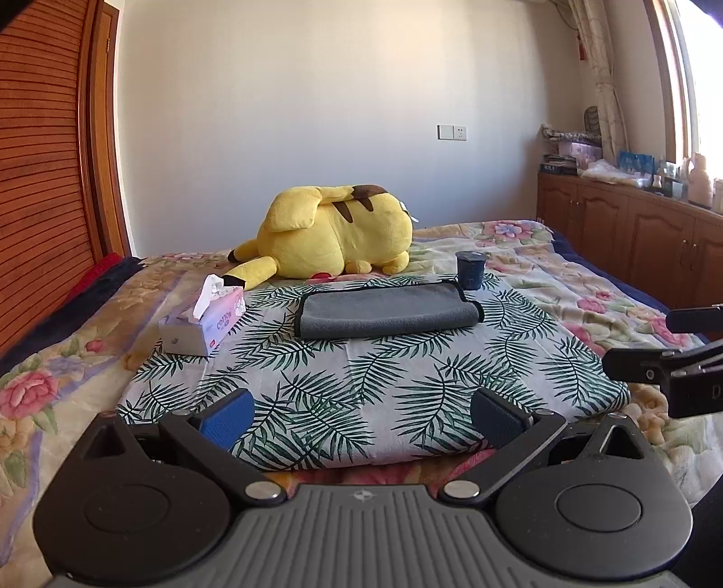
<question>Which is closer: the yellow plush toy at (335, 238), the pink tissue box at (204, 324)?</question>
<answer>The pink tissue box.</answer>
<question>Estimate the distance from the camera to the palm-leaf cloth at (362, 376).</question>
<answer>About 0.410 m.</answer>
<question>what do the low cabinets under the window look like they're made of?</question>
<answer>They look like they're made of brown wood.</answer>
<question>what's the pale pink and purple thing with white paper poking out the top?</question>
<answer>a tissue box</answer>
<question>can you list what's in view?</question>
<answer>There's a yellow plush toy, a tissue box, a dark blue cup, a grey cloth with black edging, a leaf-print cloth, a floral bedspread, wooden cabinets, a curtain and a wall socket.</answer>
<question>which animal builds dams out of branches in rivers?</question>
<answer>a beaver</answer>
